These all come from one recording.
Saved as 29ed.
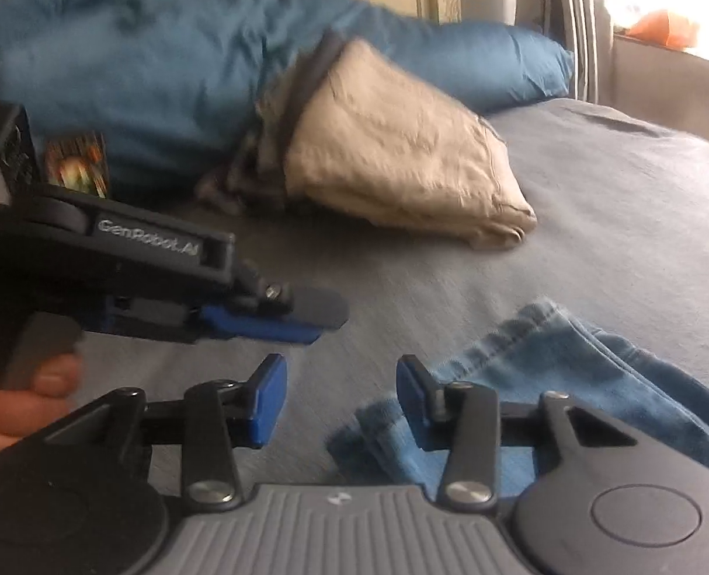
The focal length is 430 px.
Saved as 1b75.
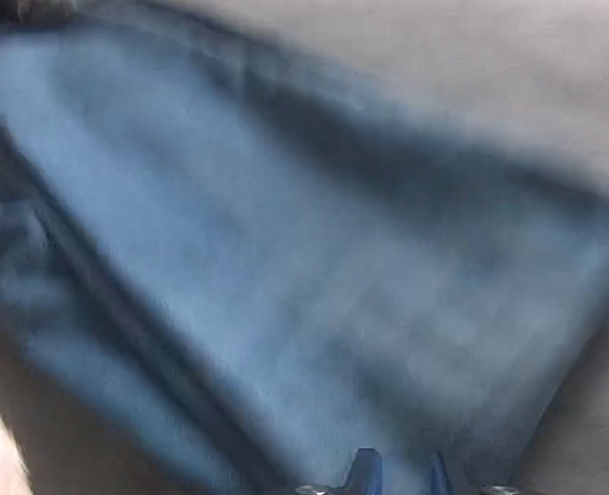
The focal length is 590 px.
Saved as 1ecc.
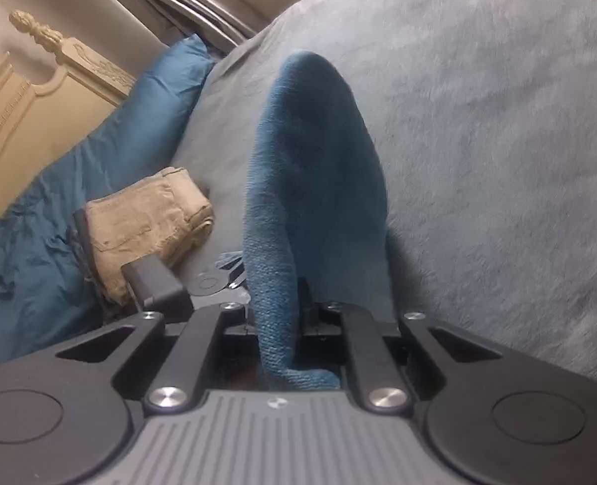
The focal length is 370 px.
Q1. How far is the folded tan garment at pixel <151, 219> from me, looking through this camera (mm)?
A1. 655 mm

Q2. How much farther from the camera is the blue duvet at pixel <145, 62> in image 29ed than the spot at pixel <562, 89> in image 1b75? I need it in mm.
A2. 110 mm

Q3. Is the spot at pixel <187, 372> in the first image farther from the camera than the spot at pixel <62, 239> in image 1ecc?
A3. no

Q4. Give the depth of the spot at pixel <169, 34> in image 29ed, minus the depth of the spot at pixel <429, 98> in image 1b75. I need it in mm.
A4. 145 mm

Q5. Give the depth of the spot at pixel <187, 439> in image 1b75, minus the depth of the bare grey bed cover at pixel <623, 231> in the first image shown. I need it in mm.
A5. -231 mm

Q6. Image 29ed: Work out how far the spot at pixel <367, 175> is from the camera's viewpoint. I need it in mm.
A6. 362 mm

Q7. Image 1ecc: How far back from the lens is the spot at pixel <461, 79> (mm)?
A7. 367 mm

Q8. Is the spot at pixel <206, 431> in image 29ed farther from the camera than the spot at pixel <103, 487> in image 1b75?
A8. no

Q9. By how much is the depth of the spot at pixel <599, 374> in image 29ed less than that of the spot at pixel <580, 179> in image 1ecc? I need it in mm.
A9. 47 mm

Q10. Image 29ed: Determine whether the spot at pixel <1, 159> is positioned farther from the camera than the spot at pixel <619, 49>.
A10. no

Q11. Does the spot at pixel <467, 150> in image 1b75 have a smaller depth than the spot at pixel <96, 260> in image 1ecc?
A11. yes

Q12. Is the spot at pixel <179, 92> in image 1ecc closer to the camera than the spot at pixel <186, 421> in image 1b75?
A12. no

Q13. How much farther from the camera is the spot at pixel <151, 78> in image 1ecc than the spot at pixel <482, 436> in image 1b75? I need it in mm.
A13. 860 mm

